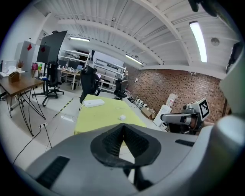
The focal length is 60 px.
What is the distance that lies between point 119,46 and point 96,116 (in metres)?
3.830

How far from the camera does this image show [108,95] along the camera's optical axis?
3251 mm

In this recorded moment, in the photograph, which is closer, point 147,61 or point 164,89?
point 164,89

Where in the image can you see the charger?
(122,117)

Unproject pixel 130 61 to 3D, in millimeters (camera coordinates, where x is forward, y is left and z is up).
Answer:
(3884, -570, 2536)

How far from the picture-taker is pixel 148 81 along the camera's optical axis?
331.1cm

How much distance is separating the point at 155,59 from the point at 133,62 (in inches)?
74.92

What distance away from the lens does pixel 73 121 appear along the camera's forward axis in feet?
3.059

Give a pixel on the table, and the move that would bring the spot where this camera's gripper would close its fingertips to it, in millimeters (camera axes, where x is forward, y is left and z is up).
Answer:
(95, 118), offset (291, 212, -121)

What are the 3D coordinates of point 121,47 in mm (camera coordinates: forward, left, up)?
(2816, 63, 2857)

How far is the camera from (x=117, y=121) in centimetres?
47.0

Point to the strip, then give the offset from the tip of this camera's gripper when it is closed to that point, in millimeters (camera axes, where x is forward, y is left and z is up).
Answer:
(93, 102), offset (431, 298, -14)

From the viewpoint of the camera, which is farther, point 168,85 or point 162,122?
point 168,85

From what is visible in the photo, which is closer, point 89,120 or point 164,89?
point 89,120

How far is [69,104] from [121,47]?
372.0 cm

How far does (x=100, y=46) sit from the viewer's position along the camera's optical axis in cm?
292.4

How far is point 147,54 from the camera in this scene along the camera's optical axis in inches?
102.87

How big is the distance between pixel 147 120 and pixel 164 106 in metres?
0.860

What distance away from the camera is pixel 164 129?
169.8 cm

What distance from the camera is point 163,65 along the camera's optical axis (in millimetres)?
2453
